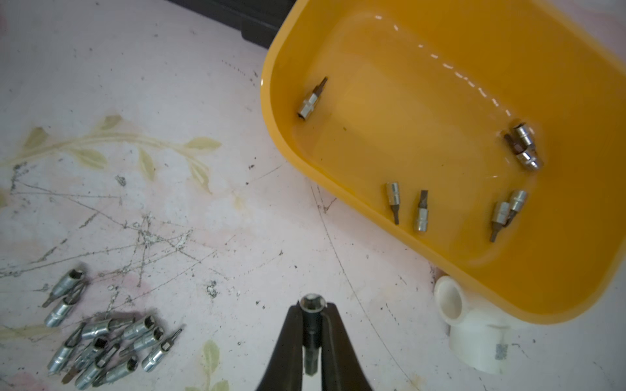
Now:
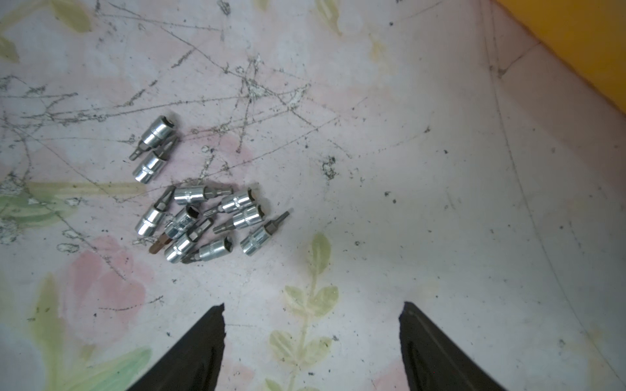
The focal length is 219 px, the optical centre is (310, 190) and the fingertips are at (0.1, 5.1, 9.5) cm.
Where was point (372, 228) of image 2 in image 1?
[250, 330]
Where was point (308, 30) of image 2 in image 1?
[187, 192]
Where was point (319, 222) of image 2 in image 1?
[207, 332]
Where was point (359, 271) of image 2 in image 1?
[243, 365]
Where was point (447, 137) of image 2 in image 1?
[295, 256]
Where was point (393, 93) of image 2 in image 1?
[253, 230]
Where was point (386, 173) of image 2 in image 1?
[255, 288]
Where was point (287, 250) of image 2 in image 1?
[184, 358]
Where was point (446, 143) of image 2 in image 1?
[295, 260]
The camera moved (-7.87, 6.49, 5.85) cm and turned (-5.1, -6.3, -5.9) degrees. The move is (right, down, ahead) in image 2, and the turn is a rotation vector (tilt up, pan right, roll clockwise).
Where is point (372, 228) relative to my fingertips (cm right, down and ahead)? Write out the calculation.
Match in image 1: (250, 330)
Lens distortion: small
Without the rotation = (250, 330) rotated by (5.1, 6.3, 5.9) degrees = (265, 296)
Parallax in x = 265 - 372 = -107 px
Pixels from centre = 265 - 310 = -45 px
Depth = (focal length · move right - pixels from centre · move ahead) / parallax = (219 · (-7.87) - (-45) · 5.85) / (-107) = (-1723.53 - (-263.25)) / (-107) = -1460.28 / (-107) = 13.6 cm
Right of the camera ≈ 3.9 cm
Down from the camera ≈ 2.2 cm
From the fingertips = (right, down, depth) - fingertips = (3.9, 2.2, 13.6) - (0.1, 5.1, 9.5) = (3.8, -2.9, 4.1) cm
Would closing now pinch that exact spot? no
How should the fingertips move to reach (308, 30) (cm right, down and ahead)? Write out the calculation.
Match in image 1: (187, 192)
Lens distortion: small, but non-square pixels can throw off triangulation
Depth ≈ 13.1 cm
Right of the camera ≈ -0.1 cm
Down from the camera ≈ -8.9 cm
From the fingertips = (right, down, depth) - fingertips = (-0.1, -8.9, 13.1) - (0.1, 5.1, 9.5) = (-0.2, -14.0, 3.6) cm
Would closing now pinch that exact spot? no
